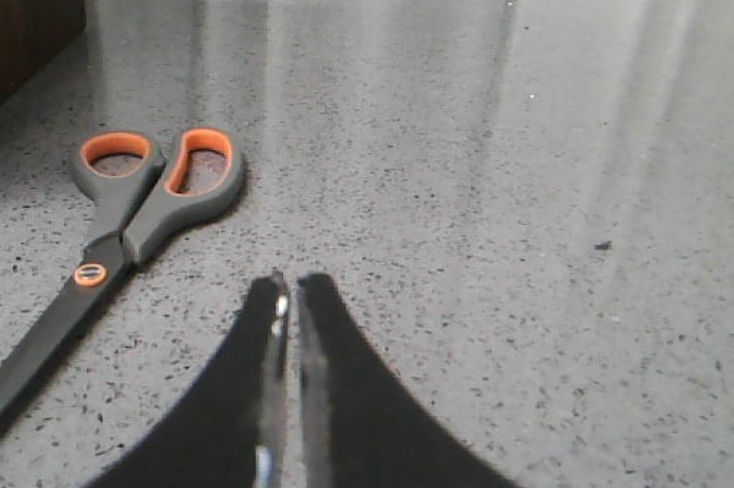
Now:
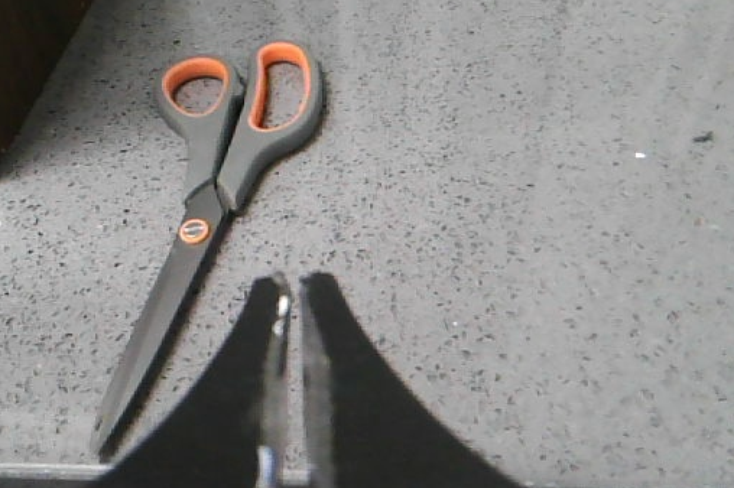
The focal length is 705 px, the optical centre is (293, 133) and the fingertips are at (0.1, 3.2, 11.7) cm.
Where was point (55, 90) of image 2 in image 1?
out of view
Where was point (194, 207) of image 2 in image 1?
[93, 255]
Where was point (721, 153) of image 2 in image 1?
[620, 260]
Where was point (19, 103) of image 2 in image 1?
out of view
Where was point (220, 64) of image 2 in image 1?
[143, 139]
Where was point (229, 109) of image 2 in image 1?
[146, 175]
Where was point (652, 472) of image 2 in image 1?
out of view
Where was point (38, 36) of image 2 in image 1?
out of view
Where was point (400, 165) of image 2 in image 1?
[314, 242]
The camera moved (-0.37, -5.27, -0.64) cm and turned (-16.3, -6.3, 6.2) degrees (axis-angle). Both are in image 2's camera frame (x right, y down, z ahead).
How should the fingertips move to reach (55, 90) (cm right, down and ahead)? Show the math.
Same point in image 1: out of view, so can't triangulate
Depth by eye ≈ 34.7 cm
Right of the camera = (x − centre x) × depth ÷ focal length = (55 − 293) × 34.7 ÷ 705 = -11.7 cm
Down from the camera = (y − centre y) × depth ÷ focal length = (90 − 133) × 34.7 ÷ 705 = -2.1 cm
From the fingertips = (right, down, depth) − fingertips = (-11.7, -2.1, 34.7) − (0.1, 3.2, 11.7) = (-11.8, -5.3, 23.0) cm
Would the fingertips close on that exact spot? no
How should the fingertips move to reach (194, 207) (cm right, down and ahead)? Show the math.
Same point in image 1: (93, 255)
Lens distortion: small
Corrected for the turn = (93, 255) rotated by (16.3, 6.3, -6.2) degrees = (180, 69)
Shift in y = 69 − 207 = -138 px
Pixels from centre = 69 − 133 = -64 px
Depth = (focal length × move down − pixels from centre × move ahead) ÷ shift = (705 × (-5.27) − (-64) × (-0.64)) ÷ (-138) = (-3715.35 − 40.96) ÷ (-138) = -3756.31 ÷ (-138) = 27.2 cm
Right of the camera = (x − centre x) × depth ÷ focal length = (194 − 293) × 27.2 ÷ 705 = -3.8 cm
Down from the camera = (y − centre y) × depth ÷ focal length = (207 − 133) × 27.2 ÷ 705 = 2.9 cm
From the fingertips = (right, down, depth) − fingertips = (-3.8, 2.9, 27.2) − (0.1, 3.2, 11.7) = (-3.9, -0.3, 15.5) cm
Would the fingertips close on that exact spot? no
